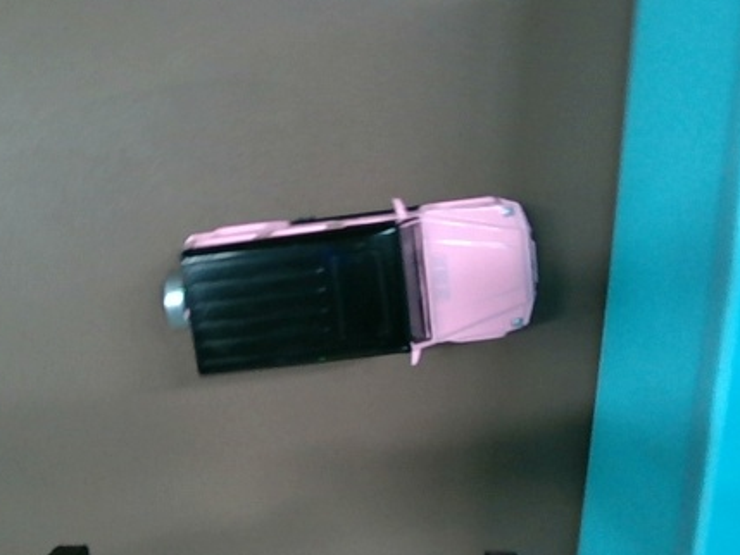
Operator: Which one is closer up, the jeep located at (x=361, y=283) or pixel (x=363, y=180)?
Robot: Measured from the camera, the closer of the jeep located at (x=361, y=283) and pixel (x=363, y=180) is the jeep located at (x=361, y=283).
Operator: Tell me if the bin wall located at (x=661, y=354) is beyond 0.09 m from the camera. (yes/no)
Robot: yes
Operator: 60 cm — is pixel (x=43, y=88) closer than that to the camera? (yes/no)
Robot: yes
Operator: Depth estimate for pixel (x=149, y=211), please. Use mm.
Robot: Pixel (x=149, y=211) appears at a camera distance of 257 mm.
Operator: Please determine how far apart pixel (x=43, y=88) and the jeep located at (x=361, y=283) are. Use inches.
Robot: The actual distance between pixel (x=43, y=88) and the jeep located at (x=361, y=283) is close to 5.7 in.
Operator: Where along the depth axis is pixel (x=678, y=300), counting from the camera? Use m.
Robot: Pixel (x=678, y=300) is at a depth of 0.195 m.
